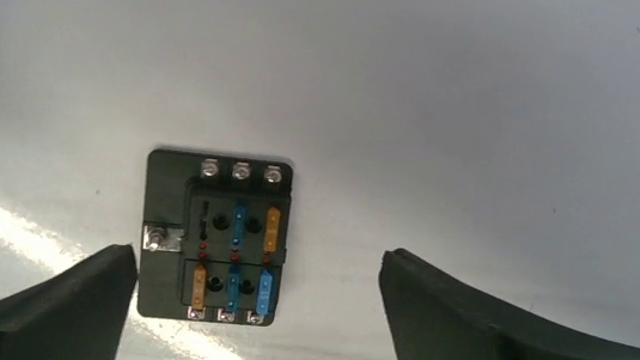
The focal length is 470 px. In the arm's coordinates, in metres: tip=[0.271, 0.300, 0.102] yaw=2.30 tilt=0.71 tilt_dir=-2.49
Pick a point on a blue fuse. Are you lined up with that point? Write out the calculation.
Blue fuse: pixel (267, 280)
Where the gripper would land if lowered vertically: (245, 218)
Offset right in the picture ~ 0.009 m
Offset up in the picture ~ -0.030 m
Picture right, in the arm's axes = (cos(yaw), sin(yaw)) = (cos(2.30), sin(2.30)) = (-0.666, 0.746)
Picture up, in the arm's axes = (-sin(yaw), cos(yaw)) = (-0.746, -0.666)
Move = offset right * picture right + offset up * picture up = 0.009 * (-0.666, 0.746) + (-0.030) * (-0.746, -0.666) = (0.016, 0.027) m
New position = tip + move = (0.271, 0.300) + (0.016, 0.027) = (0.287, 0.327) m
Distance to move = sqrt(0.016**2 + 0.027**2) = 0.031 m
Lined up (within 0.02 m)? 0.031 >= 0.02, so no
